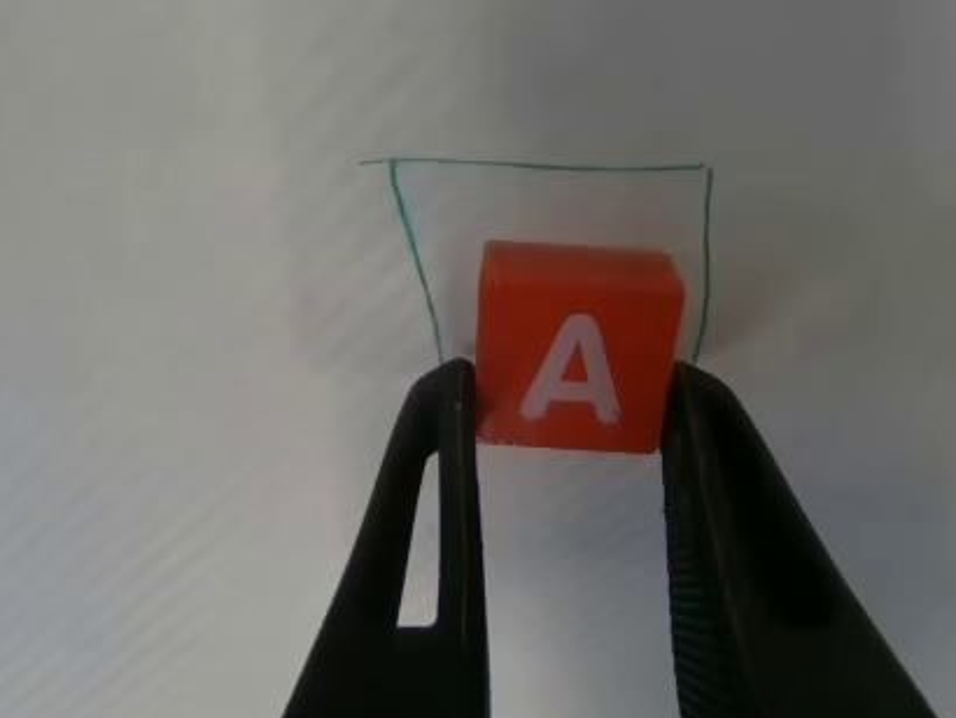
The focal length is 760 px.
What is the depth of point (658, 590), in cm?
15.3
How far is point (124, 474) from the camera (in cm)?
14.3
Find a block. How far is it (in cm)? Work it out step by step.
Position in the image: (577, 304)
Edge pixels: (475, 341), (675, 354)
Apparent span = √((675 - 475)² + (354 - 341)²) = 200 px
Physical span ≈ 2.9 cm
Depth = focal length × physical span / apparent span = 760 × 2.9 / 200 = 11.0 cm
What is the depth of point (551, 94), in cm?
10.7
